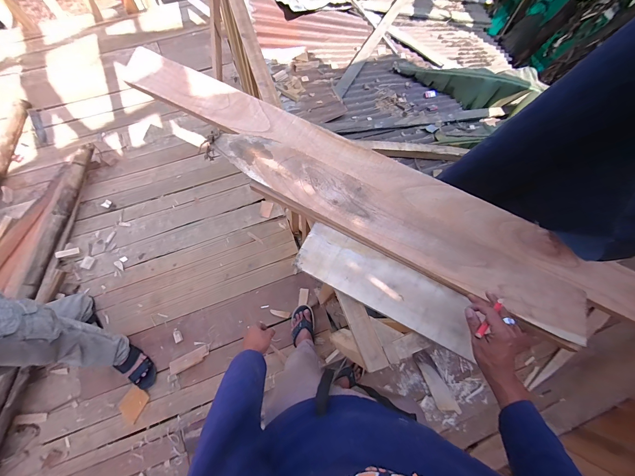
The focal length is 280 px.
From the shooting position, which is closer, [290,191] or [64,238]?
[290,191]

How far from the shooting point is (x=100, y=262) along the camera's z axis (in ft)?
4.54

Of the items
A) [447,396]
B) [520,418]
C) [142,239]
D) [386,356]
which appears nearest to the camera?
[520,418]

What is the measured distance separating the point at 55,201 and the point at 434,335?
175.5cm

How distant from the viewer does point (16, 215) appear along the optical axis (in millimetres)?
1359

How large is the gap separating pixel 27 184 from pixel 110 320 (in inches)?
36.56

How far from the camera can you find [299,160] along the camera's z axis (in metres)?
0.67

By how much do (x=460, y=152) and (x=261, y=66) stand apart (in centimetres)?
194.3

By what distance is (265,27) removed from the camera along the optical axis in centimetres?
230.7

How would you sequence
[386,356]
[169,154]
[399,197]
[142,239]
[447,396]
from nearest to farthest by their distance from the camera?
[386,356] → [399,197] → [447,396] → [142,239] → [169,154]

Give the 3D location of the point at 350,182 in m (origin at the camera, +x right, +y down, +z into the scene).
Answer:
(0.077, -0.132, 0.649)

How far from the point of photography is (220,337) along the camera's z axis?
1.30 metres

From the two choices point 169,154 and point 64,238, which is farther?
point 169,154

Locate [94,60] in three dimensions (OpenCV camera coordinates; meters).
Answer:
(-1.401, -1.115, 1.732)

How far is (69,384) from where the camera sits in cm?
123.3

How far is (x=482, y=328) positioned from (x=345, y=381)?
2.918 feet

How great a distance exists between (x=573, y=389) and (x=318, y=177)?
1629mm

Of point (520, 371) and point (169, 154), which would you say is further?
point (169, 154)

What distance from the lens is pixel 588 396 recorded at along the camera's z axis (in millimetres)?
1307

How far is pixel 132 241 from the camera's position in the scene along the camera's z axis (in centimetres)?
142.9

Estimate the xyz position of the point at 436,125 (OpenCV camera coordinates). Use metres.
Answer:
(1.042, -0.985, 2.426)

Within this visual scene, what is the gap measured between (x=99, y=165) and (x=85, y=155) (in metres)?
0.12

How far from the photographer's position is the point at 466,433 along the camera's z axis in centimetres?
122.5
